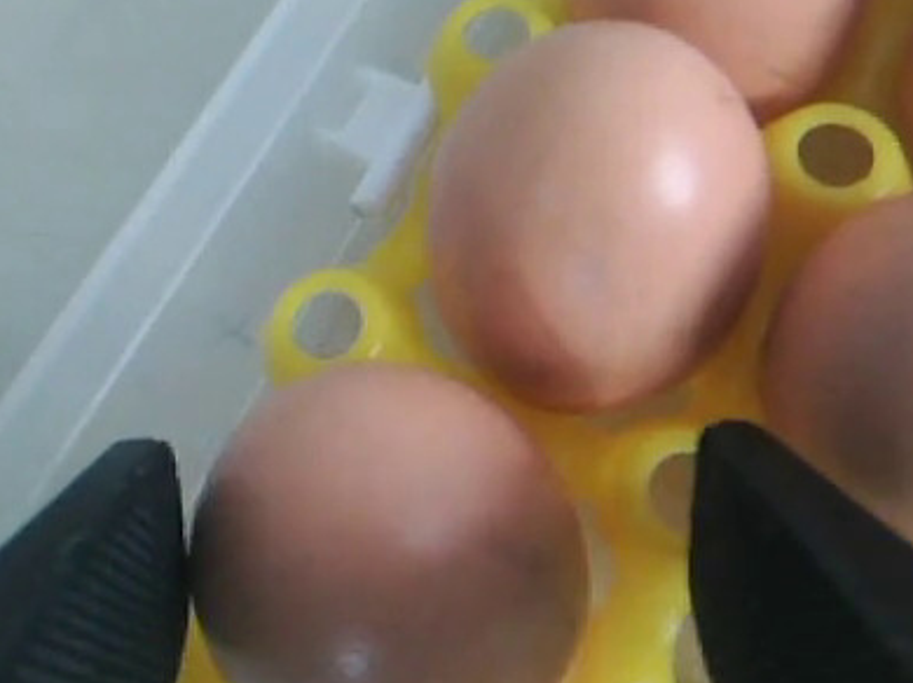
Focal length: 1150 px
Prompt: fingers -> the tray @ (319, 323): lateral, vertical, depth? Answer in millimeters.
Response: 15 mm to the left, 2 mm up, 41 mm forward

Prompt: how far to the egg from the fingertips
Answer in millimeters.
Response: 12 mm

